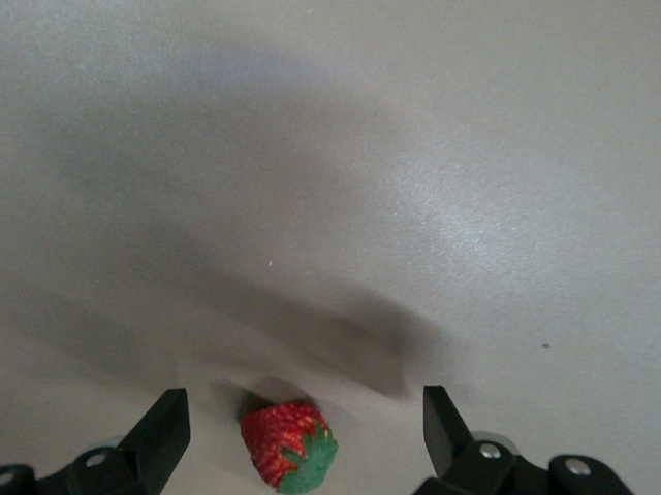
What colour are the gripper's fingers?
Black.
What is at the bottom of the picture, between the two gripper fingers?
It is a strawberry.
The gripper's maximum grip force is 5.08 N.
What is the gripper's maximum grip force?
The gripper's maximum grip force is 5.08 N.
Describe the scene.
A red strawberry with a green leafy top rests on a plain, pale surface between two black gripper fingers. Soft shadows fall across the surface, which has a slight sheen. Apart from a couple of tiny specks, the rest of the surface is empty.
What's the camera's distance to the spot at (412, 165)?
14.4 centimetres.
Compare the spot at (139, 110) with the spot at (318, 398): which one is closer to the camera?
The spot at (139, 110).
